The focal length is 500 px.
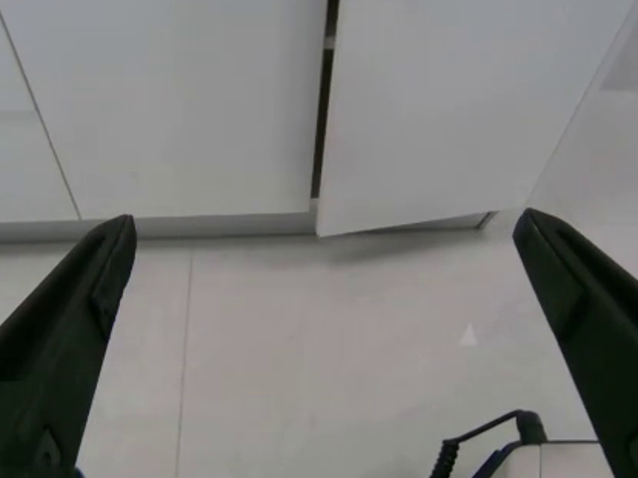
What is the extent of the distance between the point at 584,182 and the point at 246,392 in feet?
3.019

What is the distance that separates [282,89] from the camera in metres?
0.710

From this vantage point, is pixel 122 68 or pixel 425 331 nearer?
pixel 122 68

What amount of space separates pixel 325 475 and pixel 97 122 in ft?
1.934

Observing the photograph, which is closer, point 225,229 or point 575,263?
point 575,263

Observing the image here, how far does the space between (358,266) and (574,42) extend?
1.580 feet

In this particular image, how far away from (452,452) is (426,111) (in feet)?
1.620

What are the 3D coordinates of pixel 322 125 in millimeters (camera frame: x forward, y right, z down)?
(788, 5, -175)

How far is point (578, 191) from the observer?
3.824 ft

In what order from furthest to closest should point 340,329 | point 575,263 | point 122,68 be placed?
point 340,329 > point 122,68 > point 575,263

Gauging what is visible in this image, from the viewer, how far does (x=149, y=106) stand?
69.5cm

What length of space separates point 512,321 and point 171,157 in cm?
63.9

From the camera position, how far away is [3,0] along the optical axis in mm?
572

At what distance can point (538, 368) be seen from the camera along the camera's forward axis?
834 millimetres

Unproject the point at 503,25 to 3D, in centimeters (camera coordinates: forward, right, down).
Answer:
(66.7, 23.6, -27.4)

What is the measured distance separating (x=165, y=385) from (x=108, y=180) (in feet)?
1.084

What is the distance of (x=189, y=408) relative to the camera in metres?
0.735

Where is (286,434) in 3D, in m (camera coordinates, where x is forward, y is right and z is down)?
(0.721, -0.047, 0.286)

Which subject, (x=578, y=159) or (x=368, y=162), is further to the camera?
(x=578, y=159)

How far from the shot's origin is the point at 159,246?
3.082 feet

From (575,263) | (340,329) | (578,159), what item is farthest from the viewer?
(578,159)

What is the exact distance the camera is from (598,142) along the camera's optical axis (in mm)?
1298

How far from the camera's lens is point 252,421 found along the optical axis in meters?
0.729
